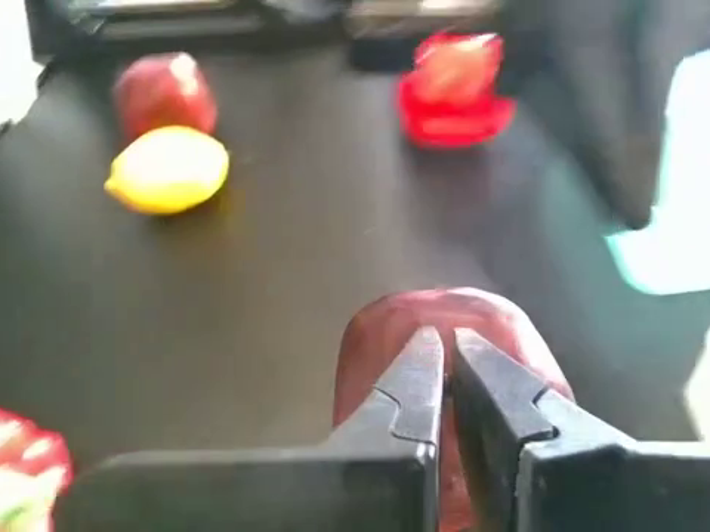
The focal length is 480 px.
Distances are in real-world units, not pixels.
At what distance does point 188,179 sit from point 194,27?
0.257 metres

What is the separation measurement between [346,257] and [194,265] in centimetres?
10.1

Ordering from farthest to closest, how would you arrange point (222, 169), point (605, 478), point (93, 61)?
1. point (93, 61)
2. point (222, 169)
3. point (605, 478)

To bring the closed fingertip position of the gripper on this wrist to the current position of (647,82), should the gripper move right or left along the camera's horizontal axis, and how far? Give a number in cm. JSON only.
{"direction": "right", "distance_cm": 6.8}

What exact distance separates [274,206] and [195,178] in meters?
0.055

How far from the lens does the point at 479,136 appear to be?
34.4cm

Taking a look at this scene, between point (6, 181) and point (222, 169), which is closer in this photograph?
point (222, 169)

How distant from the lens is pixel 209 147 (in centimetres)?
34.8

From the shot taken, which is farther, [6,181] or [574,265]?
[6,181]

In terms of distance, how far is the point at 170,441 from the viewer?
0.258 meters

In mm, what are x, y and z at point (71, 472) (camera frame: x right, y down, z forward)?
(-141, 103, 255)

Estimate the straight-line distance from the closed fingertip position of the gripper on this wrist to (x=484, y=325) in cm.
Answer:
1.5

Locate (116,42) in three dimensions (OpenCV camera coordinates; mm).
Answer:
(-238, -225, 510)

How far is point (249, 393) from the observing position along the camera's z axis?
0.268m

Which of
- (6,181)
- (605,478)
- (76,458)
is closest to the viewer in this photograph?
(605,478)

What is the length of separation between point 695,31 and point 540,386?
14.5 centimetres

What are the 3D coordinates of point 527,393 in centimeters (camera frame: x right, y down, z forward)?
(2.6, 1.9, 7.0)

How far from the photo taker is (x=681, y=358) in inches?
9.58

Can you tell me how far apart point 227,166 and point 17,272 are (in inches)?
6.16

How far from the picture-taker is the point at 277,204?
1.168 ft

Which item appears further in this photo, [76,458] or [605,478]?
[76,458]

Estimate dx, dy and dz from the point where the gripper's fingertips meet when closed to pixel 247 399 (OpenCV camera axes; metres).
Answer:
(-0.080, 0.053, 0.159)

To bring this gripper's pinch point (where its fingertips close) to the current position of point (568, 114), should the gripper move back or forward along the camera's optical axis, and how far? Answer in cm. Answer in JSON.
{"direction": "forward", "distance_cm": 4.3}

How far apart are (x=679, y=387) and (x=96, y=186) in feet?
1.378

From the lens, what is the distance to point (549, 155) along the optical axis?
1.159ft

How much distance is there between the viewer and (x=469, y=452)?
8.3cm

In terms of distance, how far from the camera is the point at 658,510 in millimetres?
33
